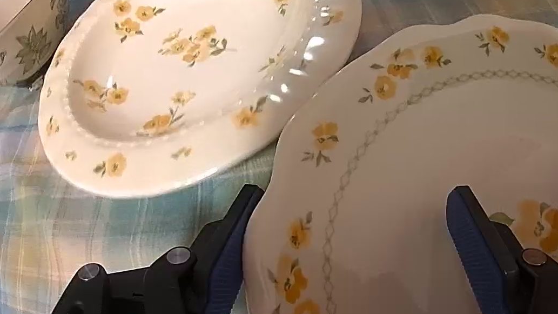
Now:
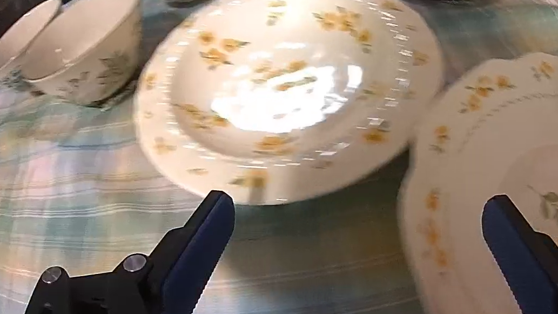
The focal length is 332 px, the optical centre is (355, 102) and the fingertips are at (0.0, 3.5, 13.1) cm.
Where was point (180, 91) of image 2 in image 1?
[84, 66]
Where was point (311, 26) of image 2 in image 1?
out of view
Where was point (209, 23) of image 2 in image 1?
out of view
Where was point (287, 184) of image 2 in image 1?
[138, 174]
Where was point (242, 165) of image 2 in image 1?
[108, 148]
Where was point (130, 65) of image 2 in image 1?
[49, 41]
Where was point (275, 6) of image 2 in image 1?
out of view
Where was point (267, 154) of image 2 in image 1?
[142, 136]
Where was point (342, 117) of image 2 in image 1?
[234, 90]
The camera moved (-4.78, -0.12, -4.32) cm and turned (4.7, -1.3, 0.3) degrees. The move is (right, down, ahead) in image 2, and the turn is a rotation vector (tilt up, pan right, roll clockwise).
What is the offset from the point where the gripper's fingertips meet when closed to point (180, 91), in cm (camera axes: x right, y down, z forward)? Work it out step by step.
Same point in image 1: (84, 66)
Lens distortion: too large to triangulate
Depth ~ 20.7 cm
Right of the camera ~ -12.1 cm
Down from the camera ~ -0.8 cm
Offset = (right, down, depth) - fingertips = (-12.1, -0.8, 20.7) - (0.0, 3.5, 13.1) = (-12.1, -4.3, 7.6) cm
Would the fingertips close on that exact spot? no
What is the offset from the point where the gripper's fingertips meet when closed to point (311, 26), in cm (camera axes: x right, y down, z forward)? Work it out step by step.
Same point in image 1: out of view, so can't triangulate
Depth ~ 26.4 cm
Right of the camera ~ -3.6 cm
Down from the camera ~ -6.2 cm
Offset = (right, down, depth) - fingertips = (-3.6, -6.2, 26.4) - (0.0, 3.5, 13.1) = (-3.6, -9.7, 13.3) cm
Would the fingertips close on that exact spot? no
